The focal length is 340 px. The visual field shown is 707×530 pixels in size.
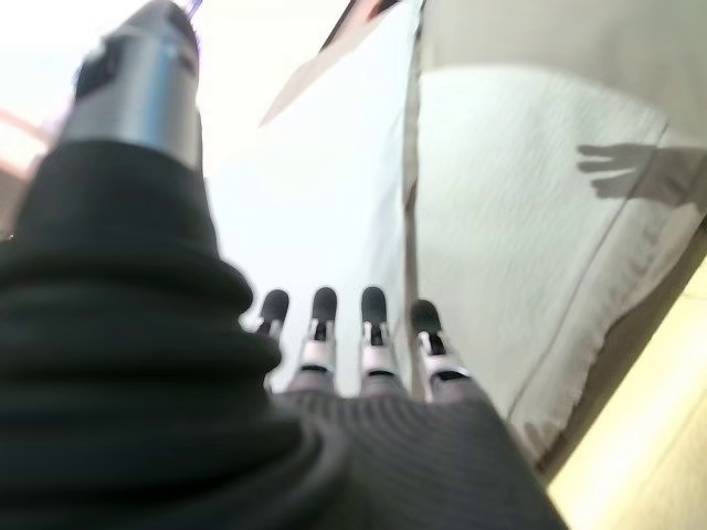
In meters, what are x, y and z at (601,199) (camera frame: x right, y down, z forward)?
(0.340, -0.051, 0.435)

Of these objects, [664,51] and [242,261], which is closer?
[664,51]

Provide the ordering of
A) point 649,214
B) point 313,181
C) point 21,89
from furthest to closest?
point 21,89
point 313,181
point 649,214

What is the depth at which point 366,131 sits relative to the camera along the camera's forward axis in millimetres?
658

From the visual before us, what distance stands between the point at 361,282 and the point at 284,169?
0.442 m

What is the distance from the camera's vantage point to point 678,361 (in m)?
0.507

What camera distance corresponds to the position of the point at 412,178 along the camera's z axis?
1.795 ft

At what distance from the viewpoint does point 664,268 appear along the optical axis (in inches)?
17.58

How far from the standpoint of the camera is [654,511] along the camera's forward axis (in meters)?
0.450

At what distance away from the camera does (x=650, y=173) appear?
0.433m

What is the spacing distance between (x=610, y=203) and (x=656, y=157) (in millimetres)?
83

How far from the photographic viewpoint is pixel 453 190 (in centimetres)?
50.4

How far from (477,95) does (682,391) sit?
528mm

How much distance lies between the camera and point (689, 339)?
509mm

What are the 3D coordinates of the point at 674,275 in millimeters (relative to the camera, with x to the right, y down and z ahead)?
(458, 47, 461)

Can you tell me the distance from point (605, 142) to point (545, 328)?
253 mm

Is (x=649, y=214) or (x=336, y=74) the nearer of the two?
(x=649, y=214)

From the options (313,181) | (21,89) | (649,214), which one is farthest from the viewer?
(21,89)

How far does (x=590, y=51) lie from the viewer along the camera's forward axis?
48.3 centimetres

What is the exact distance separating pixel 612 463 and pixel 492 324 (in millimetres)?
306

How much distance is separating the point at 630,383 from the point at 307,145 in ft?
2.344

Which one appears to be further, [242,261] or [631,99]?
[242,261]

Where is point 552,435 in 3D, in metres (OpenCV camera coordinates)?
(0.284, 0.248, 0.439)
